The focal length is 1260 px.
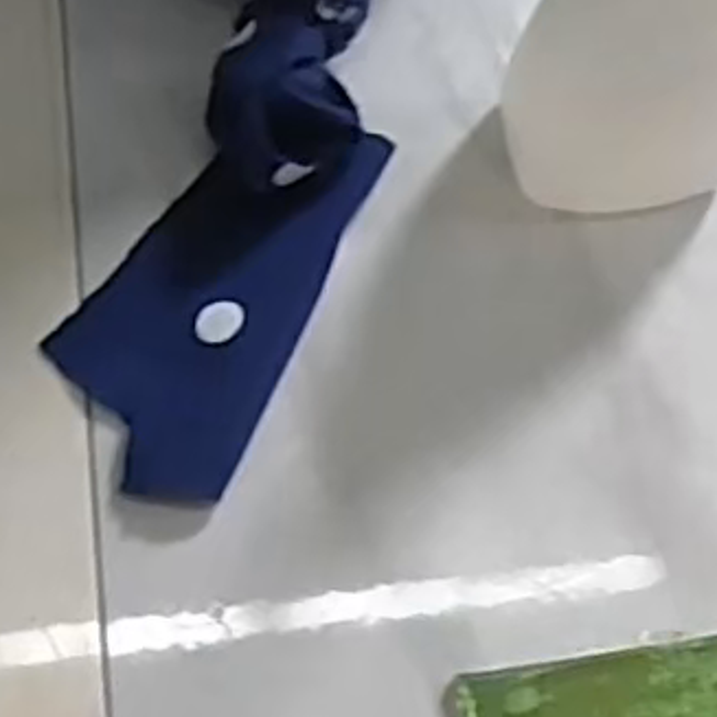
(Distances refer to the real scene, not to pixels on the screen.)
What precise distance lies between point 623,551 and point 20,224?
11.4cm

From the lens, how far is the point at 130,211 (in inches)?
8.50

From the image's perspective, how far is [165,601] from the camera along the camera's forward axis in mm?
195

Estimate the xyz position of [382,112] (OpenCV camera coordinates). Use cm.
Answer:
(0.4, -4.4, 22.3)

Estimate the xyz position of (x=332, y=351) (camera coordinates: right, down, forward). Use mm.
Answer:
(-4, -1, 210)

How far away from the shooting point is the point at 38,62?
22.4cm

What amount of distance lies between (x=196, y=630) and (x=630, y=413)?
0.080 m

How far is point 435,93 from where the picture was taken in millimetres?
229

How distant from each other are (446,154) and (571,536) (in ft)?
0.230

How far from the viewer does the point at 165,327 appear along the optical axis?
0.207 m

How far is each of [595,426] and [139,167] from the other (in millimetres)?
90

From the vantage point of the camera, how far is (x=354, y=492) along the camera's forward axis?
0.670ft

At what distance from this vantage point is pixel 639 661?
19.8 cm

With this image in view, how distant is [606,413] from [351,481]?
4.5 cm

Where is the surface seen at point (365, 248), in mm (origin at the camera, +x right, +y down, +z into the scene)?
(1, -19, 216)

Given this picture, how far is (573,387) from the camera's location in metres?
0.215

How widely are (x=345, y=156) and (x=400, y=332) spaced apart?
3.1cm

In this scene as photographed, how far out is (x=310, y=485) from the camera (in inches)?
8.01

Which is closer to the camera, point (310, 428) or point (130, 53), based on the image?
point (310, 428)

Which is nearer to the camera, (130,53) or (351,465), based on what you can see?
(351,465)
